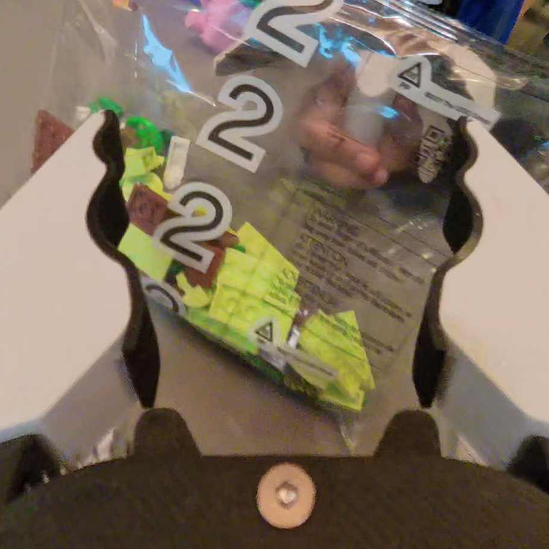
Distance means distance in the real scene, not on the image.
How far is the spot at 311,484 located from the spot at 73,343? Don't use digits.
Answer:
thirty-nine millimetres
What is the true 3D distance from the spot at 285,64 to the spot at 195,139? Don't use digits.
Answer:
forty-three millimetres
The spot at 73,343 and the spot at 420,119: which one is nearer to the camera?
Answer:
the spot at 73,343
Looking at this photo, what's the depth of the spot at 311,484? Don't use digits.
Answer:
fifty-eight millimetres
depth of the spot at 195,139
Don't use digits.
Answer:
one hundred sixty-eight millimetres
